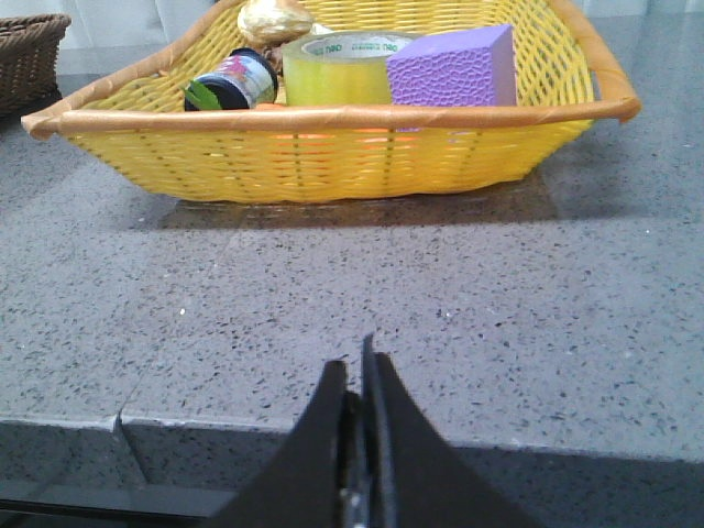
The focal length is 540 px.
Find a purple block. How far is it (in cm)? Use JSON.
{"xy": [460, 68], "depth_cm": 28.1}
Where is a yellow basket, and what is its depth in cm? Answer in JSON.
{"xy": [353, 151], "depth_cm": 26.4}
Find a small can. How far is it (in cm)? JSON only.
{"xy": [243, 83], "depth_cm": 37.3}
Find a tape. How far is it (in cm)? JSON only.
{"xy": [333, 68], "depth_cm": 35.0}
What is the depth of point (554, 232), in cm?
26.8
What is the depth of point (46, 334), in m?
0.236
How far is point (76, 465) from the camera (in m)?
0.203
